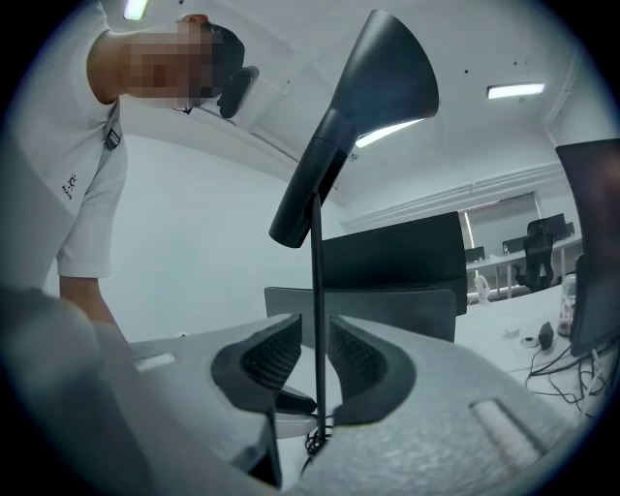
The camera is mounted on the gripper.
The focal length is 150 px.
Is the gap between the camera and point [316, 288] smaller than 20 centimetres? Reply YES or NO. YES
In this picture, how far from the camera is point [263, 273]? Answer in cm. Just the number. 170.8
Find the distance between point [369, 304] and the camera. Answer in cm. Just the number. 38.7
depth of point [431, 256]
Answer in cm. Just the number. 42.7
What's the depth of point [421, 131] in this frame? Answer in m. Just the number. 2.036
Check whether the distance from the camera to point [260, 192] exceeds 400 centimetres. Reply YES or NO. NO
